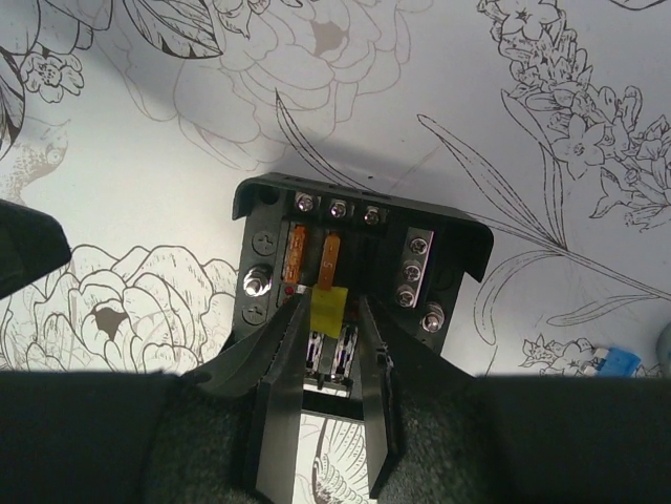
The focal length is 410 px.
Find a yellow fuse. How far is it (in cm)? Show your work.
Pixel: (327, 309)
Edges: (323, 333), (330, 289)
Apparent size = sqrt((330 - 323)**2 + (333 - 289)**2) = 45 px
Real size ~ 1.7 cm
Depth = focal length * real size / apparent size = 410 * 1.7 / 45 = 15.5 cm
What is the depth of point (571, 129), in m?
0.158
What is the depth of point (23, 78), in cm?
16.1
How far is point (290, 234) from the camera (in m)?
0.153
